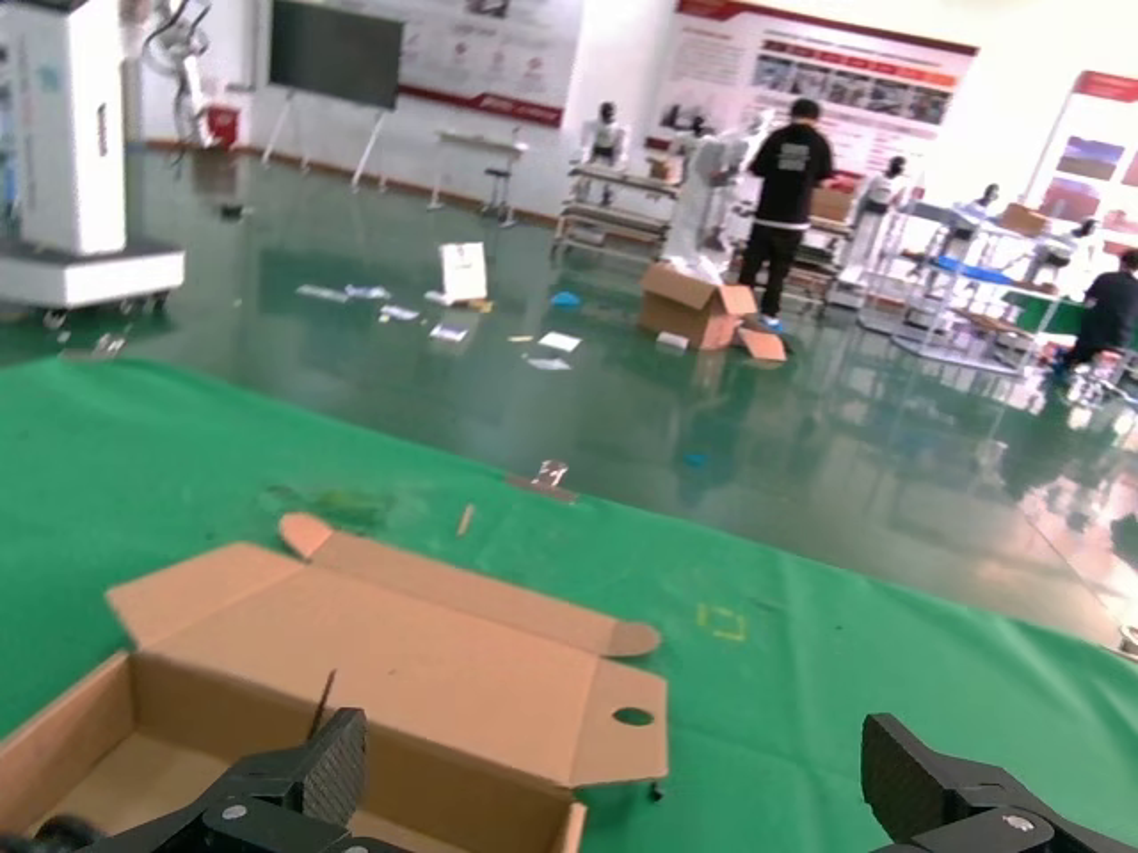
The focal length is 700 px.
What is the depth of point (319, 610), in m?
0.452
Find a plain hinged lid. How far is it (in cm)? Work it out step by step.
Location: (480, 667)
Edge pixels: (172, 567), (666, 727)
Apparent span = sqrt((666 - 172)^2 + (727 - 567)^2) = 519 px
Actual span: about 32.2 cm
Depth = focal length * actual span / apparent span = 700 * 32.2 / 519 = 43.4 cm
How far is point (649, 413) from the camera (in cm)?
352.8
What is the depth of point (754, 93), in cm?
655.7
